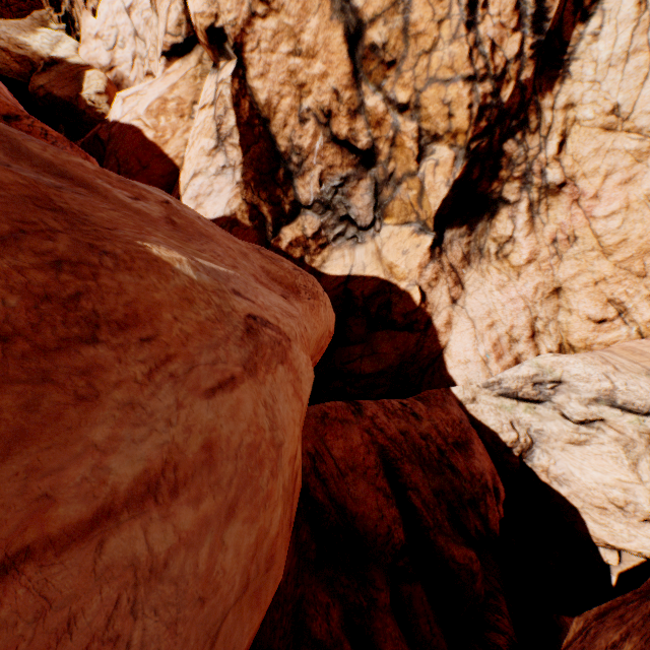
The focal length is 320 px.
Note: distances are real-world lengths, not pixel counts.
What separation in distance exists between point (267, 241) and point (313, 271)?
277 cm

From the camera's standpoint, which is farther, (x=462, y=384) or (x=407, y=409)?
(x=462, y=384)

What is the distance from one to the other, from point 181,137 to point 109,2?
83.2 ft

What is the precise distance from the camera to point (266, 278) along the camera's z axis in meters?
6.45

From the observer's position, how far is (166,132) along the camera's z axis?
17.9 m

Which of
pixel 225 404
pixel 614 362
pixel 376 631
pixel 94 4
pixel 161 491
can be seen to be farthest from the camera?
pixel 94 4

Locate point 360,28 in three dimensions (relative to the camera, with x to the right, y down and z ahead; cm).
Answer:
(137, -1154, 1266)

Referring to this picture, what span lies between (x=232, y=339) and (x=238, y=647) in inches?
79.0

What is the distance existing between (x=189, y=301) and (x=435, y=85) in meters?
14.3

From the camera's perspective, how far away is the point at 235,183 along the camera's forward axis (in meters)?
15.5

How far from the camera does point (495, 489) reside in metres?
10.3

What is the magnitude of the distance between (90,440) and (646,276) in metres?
18.7

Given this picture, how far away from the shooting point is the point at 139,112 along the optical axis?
18.0 meters

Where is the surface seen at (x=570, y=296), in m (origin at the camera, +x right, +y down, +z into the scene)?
(10.51, -1.24, 13.92)

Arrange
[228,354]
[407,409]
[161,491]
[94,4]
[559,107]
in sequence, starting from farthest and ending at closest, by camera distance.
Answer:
[94,4] > [559,107] > [407,409] > [228,354] > [161,491]

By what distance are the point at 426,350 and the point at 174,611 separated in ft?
43.2

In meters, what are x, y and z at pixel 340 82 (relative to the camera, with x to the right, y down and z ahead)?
(0.68, -10.39, 13.95)

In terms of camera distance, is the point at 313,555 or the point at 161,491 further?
the point at 313,555

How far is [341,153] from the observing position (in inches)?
618

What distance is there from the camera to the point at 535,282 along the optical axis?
46.6 feet

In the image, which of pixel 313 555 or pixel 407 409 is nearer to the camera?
pixel 313 555

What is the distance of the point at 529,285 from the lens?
14195 mm

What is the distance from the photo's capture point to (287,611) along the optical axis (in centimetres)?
674
